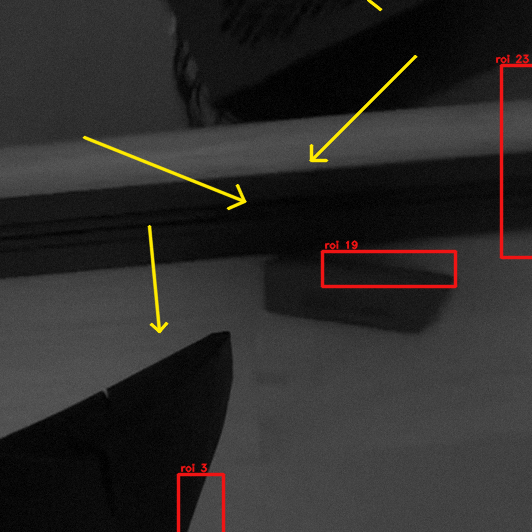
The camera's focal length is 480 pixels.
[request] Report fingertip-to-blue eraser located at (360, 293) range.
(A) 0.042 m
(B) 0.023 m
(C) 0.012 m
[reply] B
